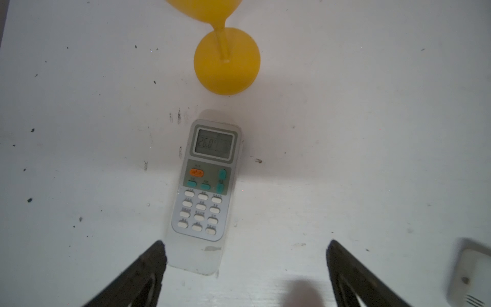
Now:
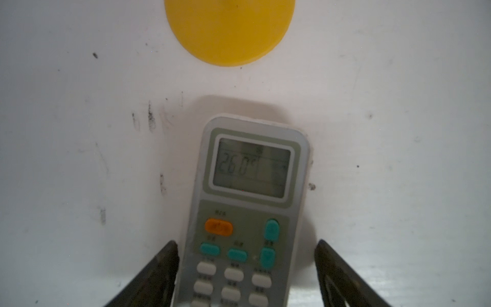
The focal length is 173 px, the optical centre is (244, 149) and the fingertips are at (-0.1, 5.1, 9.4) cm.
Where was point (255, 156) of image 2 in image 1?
[216, 138]
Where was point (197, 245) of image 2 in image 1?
[185, 182]
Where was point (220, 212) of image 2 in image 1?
[197, 165]
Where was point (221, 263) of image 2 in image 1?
[196, 191]
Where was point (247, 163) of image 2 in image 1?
[212, 142]
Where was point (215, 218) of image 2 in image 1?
[194, 168]
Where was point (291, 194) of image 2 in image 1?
[232, 156]
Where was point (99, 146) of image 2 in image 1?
[149, 128]
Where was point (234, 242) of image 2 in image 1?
[204, 180]
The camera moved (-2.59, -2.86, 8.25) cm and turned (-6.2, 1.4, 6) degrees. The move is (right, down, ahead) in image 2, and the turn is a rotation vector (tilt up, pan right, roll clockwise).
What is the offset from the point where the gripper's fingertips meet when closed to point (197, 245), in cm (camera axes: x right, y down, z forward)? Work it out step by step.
Match in image 1: (185, 182)
Lens distortion: small
With the camera's turn undone = (185, 182) rotated by (6.2, -1.4, -6) degrees = (184, 169)
Shift in y = 169 - 245 = -76 px
Pixels from centre = 169 - 149 = 20 px
Depth = (focal length * move down - pixels from centre * move ahead) / shift = (173 * (-2.86) - 20 * 8.25) / (-76) = (-494.78 - 165) / (-76) = -659.78 / (-76) = 8.7 cm
Right of the camera: about -2.4 cm
Down from the camera: about 4.5 cm
From the fingertips = (right, down, depth) - fingertips = (-2.4, 4.5, 8.7) - (-0.1, 5.1, 9.4) = (-2.3, -0.6, -0.7) cm
Between the fingers? maybe
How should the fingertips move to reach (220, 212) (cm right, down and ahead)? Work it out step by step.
Match in image 1: (197, 165)
Lens distortion: small
With the camera's turn undone = (197, 165) rotated by (6.2, -1.4, -6) degrees = (194, 151)
Shift in y = 151 - 212 = -61 px
Pixels from centre = 151 - 149 = 2 px
Depth = (focal length * move down - pixels from centre * move ahead) / shift = (173 * (-2.86) - 2 * 8.25) / (-61) = (-494.78 - 16.5) / (-61) = -511.28 / (-61) = 8.4 cm
Right of the camera: about -1.2 cm
Down from the camera: about 2.9 cm
From the fingertips = (right, down, depth) - fingertips = (-1.2, 2.9, 8.4) - (-0.1, 5.1, 9.4) = (-1.1, -2.2, -1.0) cm
Between the fingers? no
